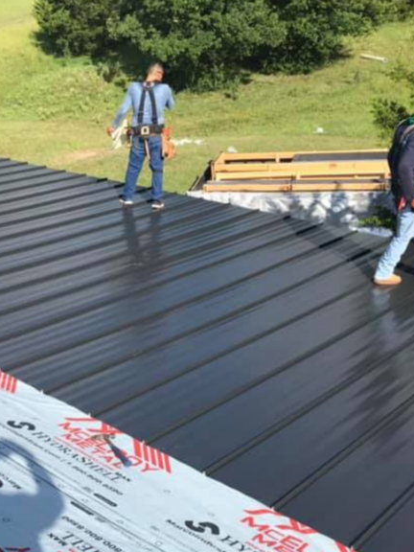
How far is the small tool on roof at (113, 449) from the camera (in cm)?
370.9
